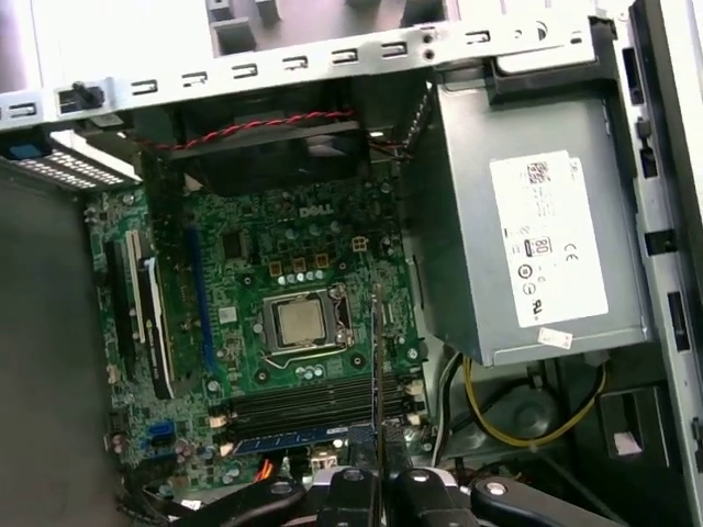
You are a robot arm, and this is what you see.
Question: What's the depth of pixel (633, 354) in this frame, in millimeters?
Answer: 232 millimeters

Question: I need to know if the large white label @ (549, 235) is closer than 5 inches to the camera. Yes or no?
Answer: no

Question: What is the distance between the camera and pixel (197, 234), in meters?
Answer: 0.341 meters

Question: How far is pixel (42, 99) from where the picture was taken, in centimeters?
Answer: 19.1 centimeters

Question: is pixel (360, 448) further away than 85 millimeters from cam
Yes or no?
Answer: yes

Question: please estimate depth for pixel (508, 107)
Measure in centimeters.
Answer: 20.3 centimeters

